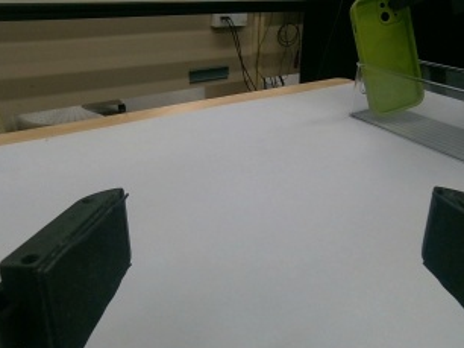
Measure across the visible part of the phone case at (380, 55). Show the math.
Physical span ~ 8.2 cm
Opposite edges: (359, 59), (416, 49)
Apparent span = sqrt((416 - 359)**2 + (59 - 49)**2) = 58 px
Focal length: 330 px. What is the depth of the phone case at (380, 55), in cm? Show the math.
Distance from the camera = focal length * physical span / apparent span = 330 * 8.2 / 58 = 46.7 cm
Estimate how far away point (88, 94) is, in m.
1.369
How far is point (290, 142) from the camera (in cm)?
39.5
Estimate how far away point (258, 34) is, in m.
1.621
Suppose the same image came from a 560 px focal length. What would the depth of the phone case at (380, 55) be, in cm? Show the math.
Distance from the camera = focal length * physical span / apparent span = 560 * 8.2 / 58 = 79.2 cm
